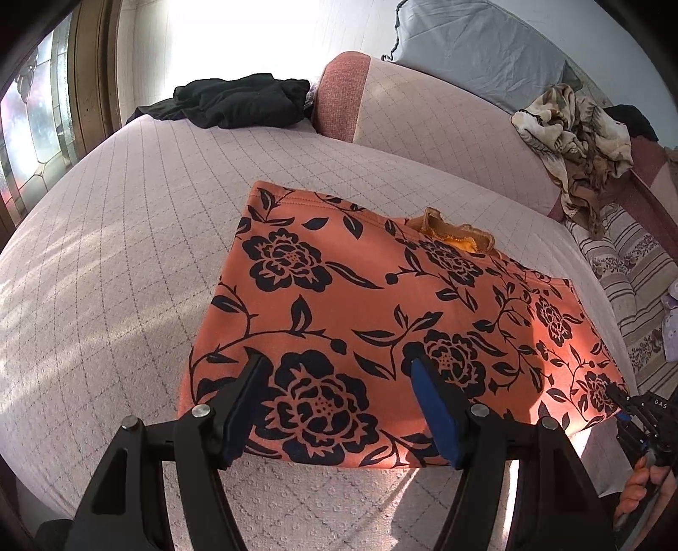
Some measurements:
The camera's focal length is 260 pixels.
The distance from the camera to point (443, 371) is 0.175 m.
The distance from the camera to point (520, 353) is 0.198 m.
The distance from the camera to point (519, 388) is 0.174 m.
